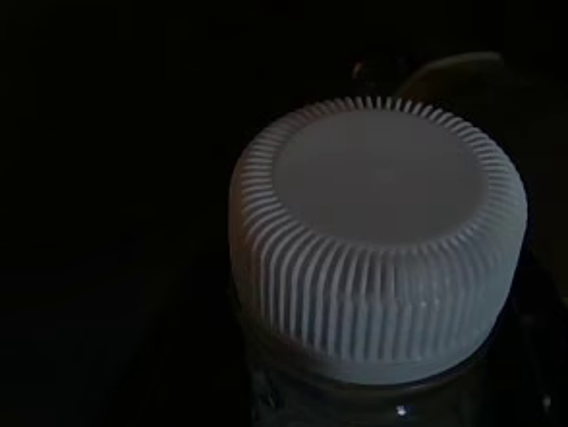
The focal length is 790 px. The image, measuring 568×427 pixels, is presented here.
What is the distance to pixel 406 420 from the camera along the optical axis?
76 millimetres

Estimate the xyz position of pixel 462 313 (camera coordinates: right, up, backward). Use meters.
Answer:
(0.016, -0.009, -0.069)

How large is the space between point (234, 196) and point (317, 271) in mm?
12

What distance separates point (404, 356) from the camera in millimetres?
68

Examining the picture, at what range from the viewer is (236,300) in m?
0.08

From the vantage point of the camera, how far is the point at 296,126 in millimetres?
82

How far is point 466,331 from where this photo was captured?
0.230 ft

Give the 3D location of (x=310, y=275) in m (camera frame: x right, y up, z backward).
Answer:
(0.002, -0.005, -0.067)

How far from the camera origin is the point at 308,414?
3.05 inches

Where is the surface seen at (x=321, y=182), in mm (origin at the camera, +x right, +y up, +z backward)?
(4, 3, -74)

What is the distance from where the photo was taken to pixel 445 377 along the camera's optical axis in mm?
74

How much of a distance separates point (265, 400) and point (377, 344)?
1.5 centimetres

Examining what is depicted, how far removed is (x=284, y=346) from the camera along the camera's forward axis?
7.0cm

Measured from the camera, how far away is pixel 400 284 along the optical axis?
0.07m
